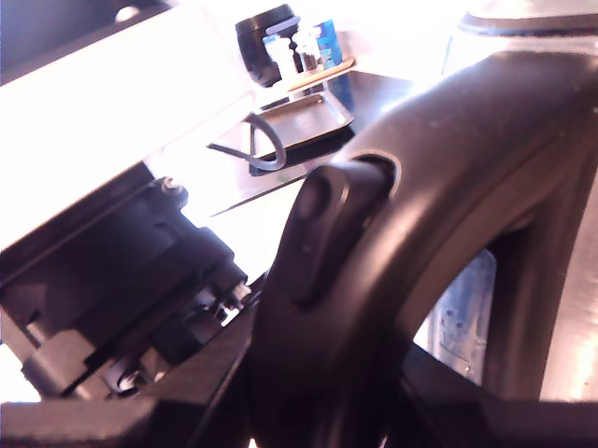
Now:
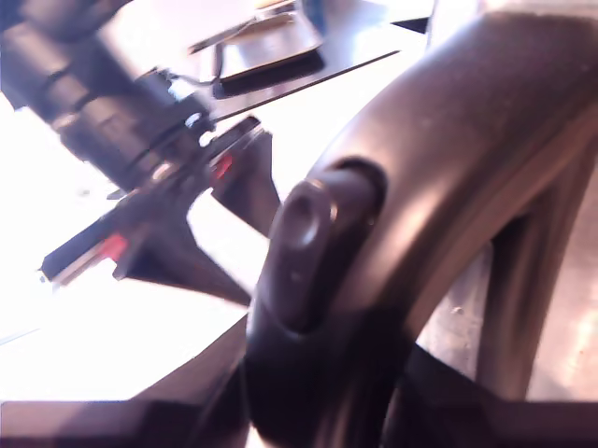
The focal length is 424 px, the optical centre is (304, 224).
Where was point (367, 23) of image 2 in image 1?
[393, 98]
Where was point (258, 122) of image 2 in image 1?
hidden
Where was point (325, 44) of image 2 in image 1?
[354, 121]
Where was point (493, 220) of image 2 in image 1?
moved
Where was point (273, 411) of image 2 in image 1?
moved
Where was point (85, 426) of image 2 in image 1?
on the gripper
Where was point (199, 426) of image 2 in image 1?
on the gripper
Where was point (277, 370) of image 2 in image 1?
moved
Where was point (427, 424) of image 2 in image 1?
on the gripper
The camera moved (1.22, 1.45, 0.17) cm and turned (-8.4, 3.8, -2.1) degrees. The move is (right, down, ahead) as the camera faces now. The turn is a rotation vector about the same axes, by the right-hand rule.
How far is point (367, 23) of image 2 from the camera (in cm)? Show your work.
Same point in image 1: (393, 98)
Lens distortion: small
Without the rotation = (393, 98) rotated by (8.4, -3.8, 2.1) degrees = (374, 32)
Parallax in y = 32 − 23 = 9 px, too small to triangulate
Depth by eye ≈ 74.2 cm
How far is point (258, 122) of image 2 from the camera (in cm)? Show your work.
Same point in image 1: hidden, so can't triangulate
Depth by eye ≈ 28.7 cm
